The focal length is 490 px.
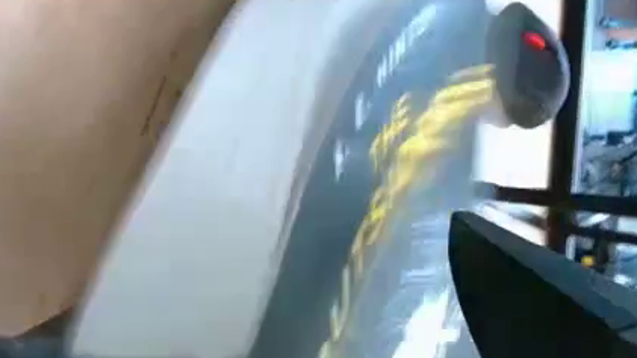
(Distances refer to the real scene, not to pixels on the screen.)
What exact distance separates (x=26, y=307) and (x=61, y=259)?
0.012m

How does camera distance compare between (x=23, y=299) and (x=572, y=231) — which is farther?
(x=572, y=231)

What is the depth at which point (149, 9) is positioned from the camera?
5.02 inches

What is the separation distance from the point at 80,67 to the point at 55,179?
0.088ft

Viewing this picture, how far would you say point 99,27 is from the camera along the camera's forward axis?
11.7 cm

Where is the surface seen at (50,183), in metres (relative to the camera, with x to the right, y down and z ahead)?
(-0.061, 0.001, 0.111)

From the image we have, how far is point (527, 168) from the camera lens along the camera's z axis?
1.361 feet

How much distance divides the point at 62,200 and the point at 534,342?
10.1cm

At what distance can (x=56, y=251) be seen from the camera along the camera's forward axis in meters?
0.113

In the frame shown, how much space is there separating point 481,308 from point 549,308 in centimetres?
2.0

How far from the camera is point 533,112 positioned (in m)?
0.343

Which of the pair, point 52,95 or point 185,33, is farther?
point 185,33

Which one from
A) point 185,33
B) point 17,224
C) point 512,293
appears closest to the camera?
point 512,293

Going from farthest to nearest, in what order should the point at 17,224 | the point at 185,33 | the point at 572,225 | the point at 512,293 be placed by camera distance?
1. the point at 572,225
2. the point at 185,33
3. the point at 17,224
4. the point at 512,293

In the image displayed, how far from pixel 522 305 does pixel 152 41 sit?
108 mm

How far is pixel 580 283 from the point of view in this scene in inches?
2.86

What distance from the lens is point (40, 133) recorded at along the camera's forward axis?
4.26 inches

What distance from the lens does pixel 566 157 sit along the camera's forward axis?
47.3cm

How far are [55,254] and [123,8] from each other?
6.2cm

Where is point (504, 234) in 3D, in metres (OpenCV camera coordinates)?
(0.035, 0.010, 0.093)

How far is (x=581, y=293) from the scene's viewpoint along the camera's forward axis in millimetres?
69

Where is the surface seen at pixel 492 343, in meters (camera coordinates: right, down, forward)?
(0.030, 0.029, 0.087)

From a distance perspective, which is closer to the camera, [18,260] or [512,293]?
[512,293]
